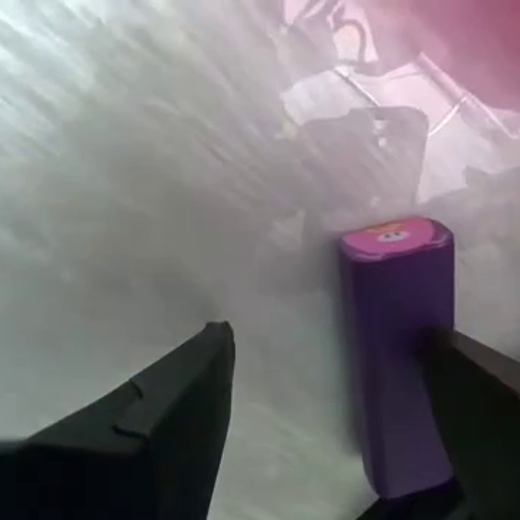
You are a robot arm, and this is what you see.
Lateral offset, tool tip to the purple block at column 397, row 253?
Should be 12 mm right.

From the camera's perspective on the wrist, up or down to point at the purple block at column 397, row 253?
Up, in its own frame.

